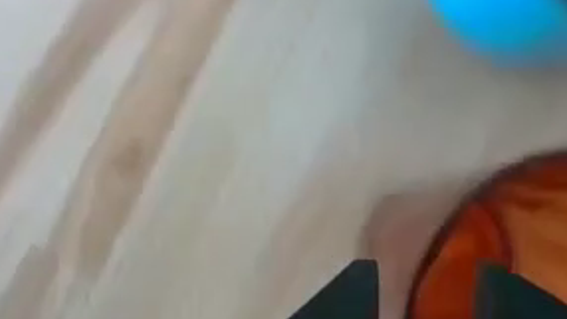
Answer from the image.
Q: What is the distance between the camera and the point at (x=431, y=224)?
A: 29.6 cm
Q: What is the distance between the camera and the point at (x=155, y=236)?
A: 28.5 cm
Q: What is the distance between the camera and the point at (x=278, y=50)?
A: 28.8 cm
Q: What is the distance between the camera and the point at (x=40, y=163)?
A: 41.5 cm
